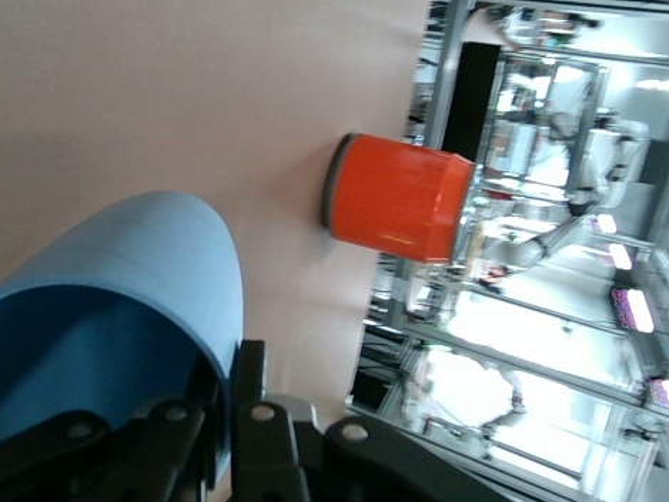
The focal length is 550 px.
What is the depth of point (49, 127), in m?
0.345
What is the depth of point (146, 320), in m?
0.228
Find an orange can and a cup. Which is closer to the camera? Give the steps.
Orange can: pixel (398, 196), depth ≈ 80.4 cm
Cup: pixel (90, 314), depth ≈ 20.8 cm
Comparison: 20.8 < 80.4
Closer: cup
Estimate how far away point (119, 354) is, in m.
0.207
